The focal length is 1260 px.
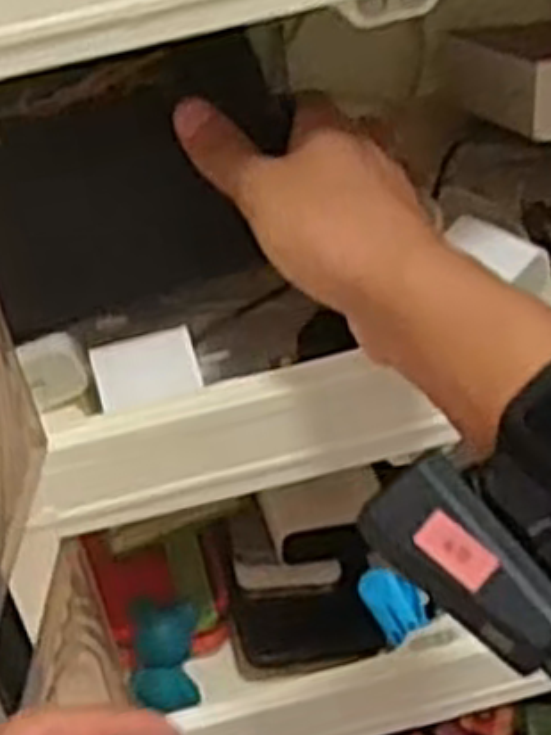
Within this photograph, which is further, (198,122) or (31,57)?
(198,122)

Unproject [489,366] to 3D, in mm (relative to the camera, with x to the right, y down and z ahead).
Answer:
(65, 0, 386)

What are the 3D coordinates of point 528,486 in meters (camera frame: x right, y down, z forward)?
(0.075, 0.035, 0.376)

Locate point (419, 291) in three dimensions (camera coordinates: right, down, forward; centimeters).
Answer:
(4.5, -2.3, 39.9)

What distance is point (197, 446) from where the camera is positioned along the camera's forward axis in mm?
506

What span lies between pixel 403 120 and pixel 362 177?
231 millimetres

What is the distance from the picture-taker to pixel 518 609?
1.209 feet

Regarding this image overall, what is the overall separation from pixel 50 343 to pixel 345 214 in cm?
16.2

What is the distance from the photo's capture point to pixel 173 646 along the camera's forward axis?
2.127ft

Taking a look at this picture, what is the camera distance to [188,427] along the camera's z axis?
0.504 m

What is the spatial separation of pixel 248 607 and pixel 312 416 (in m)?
0.209

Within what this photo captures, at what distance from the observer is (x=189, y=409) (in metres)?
0.504

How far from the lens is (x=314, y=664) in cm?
68.2

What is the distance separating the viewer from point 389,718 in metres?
0.646

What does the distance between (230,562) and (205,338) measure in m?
0.174

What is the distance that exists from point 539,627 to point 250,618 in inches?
13.17

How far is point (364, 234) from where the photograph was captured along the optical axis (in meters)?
0.422

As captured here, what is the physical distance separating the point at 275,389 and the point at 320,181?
0.099 meters

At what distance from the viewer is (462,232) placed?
21.89 inches
